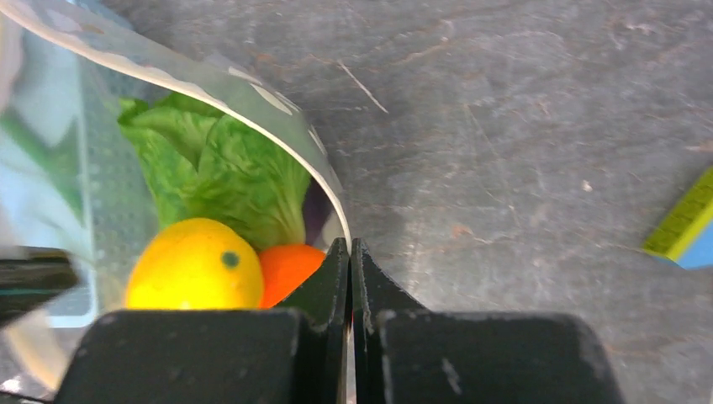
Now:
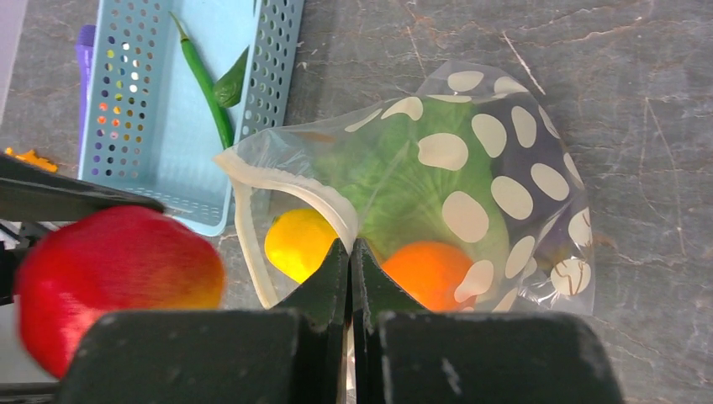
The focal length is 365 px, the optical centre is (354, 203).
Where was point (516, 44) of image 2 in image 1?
[353, 70]
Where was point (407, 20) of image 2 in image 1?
[249, 59]
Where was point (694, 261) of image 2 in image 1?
[527, 230]
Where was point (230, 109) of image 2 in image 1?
[77, 176]
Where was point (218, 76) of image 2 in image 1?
[52, 142]
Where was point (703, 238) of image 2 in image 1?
[528, 211]
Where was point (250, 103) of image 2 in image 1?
[95, 173]
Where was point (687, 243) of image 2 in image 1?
[519, 217]
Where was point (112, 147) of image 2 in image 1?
out of view
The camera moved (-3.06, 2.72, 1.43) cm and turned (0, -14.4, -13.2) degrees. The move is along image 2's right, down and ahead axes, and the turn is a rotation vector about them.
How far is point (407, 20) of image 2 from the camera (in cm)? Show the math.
In image 1: (249, 59)
Lens distortion: small
Corrected for the turn = (249, 59) rotated by (0, 14.4, 13.2) degrees = (377, 54)
Disparity in y = 54 - 20 = 34 px
Pixels from centre = 54 - 203 = -149 px
Depth = (focal length × move down - pixels from centre × move ahead) / disparity = (365 × 2.72 - (-149) × 1.43) / 34 = (992.8 - (-213.07)) / 34 = 1205.87 / 34 = 35.5 cm
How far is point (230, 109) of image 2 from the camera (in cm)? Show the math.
In image 1: (77, 176)
Lens distortion: small
Corrected for the turn = (77, 176) rotated by (0, 14.4, 13.2) degrees = (211, 135)
Disparity in y = 135 - 109 = 26 px
Pixels from centre = 135 - 203 = -68 px
Depth = (focal length × move down - pixels from centre × move ahead) / disparity = (365 × 2.72 - (-68) × 1.43) / 26 = (992.8 - (-97.24)) / 26 = 1090.04 / 26 = 41.9 cm
